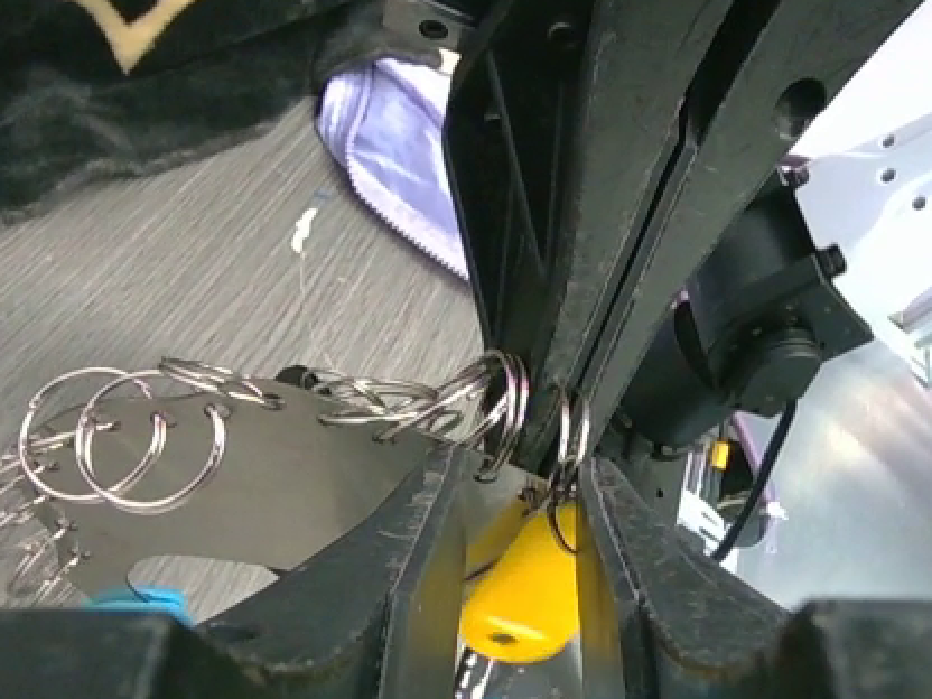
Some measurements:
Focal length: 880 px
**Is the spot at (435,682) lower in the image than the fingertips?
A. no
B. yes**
B

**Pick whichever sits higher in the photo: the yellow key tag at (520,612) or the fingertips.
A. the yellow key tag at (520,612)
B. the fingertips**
B

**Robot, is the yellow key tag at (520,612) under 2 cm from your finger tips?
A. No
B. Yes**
A

